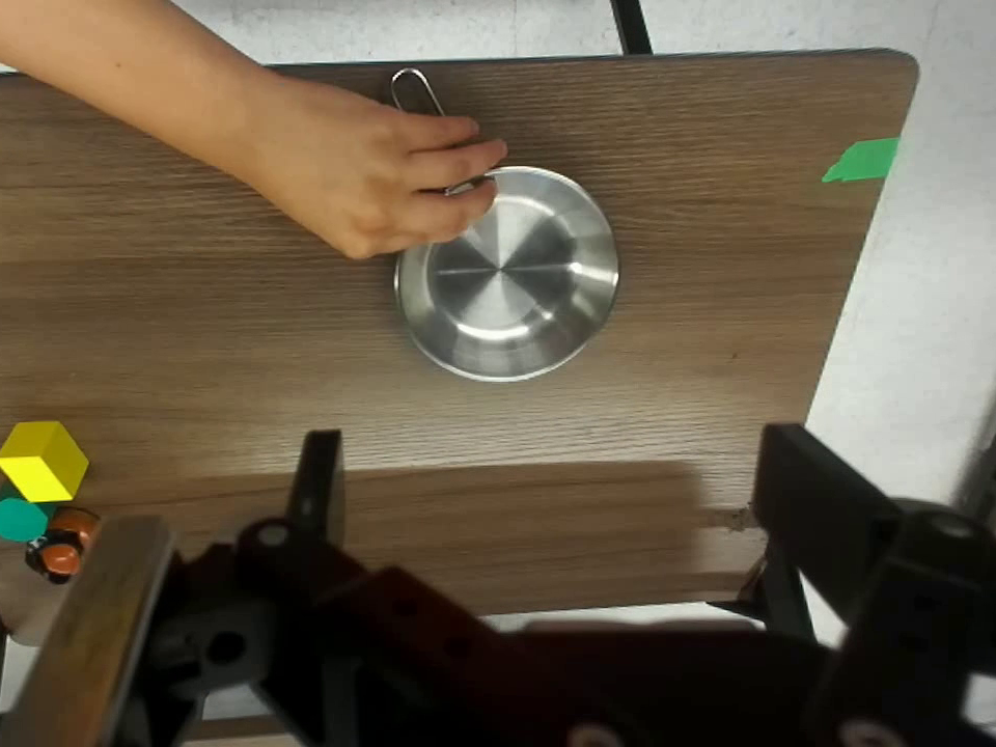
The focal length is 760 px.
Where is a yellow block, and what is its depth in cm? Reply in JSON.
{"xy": [40, 458], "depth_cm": 48.1}
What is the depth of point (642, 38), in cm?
88.8
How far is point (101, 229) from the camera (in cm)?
45.0
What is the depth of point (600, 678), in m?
0.084
